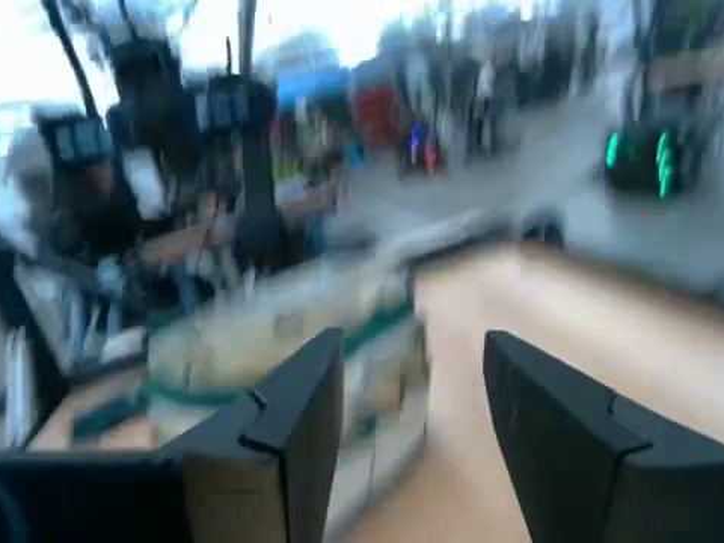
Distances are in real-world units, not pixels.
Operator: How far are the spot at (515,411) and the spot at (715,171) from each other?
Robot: 13.8 ft
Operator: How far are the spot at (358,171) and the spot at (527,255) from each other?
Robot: 16.8 ft
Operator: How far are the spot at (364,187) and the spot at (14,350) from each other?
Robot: 17.4 ft
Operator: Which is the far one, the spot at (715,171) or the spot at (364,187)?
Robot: the spot at (364,187)
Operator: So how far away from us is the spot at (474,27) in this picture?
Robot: 16.6 ft
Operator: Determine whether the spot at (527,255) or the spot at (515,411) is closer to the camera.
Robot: the spot at (515,411)
